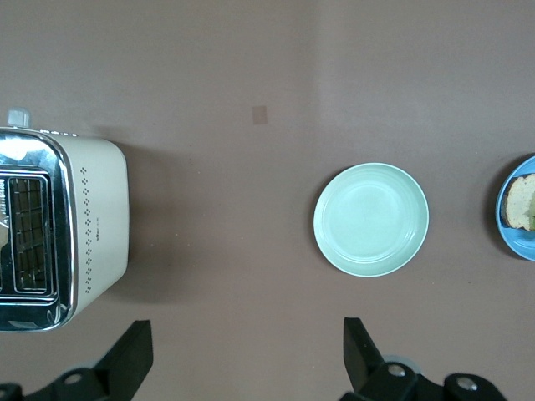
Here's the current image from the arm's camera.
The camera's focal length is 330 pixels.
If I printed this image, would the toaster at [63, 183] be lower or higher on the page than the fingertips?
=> Higher
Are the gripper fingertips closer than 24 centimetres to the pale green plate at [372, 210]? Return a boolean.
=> False
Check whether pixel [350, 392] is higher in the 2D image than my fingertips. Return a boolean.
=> False
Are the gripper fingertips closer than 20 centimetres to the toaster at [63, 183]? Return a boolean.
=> False
